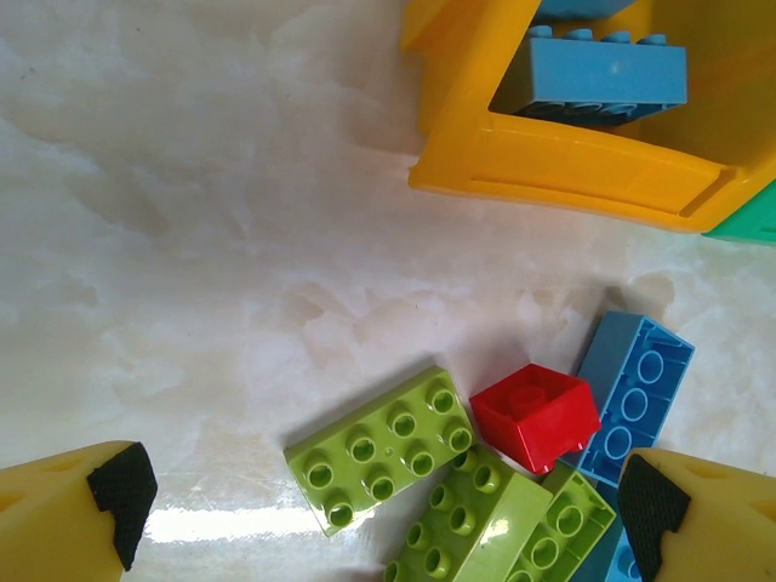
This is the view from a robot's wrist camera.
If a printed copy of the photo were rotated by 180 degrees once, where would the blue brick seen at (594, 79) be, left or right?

left

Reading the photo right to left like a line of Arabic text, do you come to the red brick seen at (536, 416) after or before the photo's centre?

before

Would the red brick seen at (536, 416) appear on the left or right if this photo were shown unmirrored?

right

